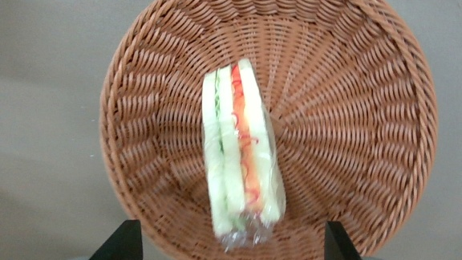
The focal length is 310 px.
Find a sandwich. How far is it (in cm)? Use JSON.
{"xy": [241, 158], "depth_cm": 22.4}
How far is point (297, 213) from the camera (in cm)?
32.2
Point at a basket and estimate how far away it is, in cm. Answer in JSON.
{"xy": [361, 131], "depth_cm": 30.4}
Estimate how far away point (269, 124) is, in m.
0.269
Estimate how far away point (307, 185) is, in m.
0.315
